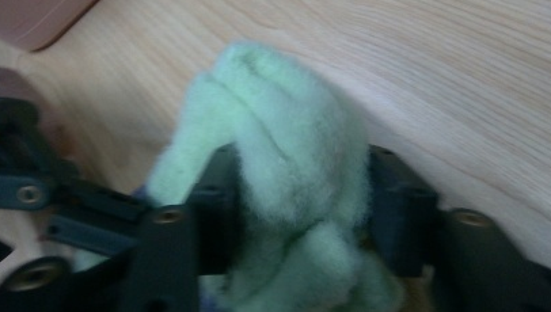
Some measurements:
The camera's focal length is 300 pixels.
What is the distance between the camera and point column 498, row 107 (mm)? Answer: around 105 millimeters
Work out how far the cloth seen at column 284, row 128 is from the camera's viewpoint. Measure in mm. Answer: around 80 millimeters
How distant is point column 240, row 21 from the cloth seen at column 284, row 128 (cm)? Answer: around 10.6 centimeters
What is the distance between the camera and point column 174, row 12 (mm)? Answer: around 180 millimeters
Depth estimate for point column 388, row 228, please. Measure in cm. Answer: around 7.4 centimeters
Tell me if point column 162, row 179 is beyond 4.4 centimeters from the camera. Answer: yes
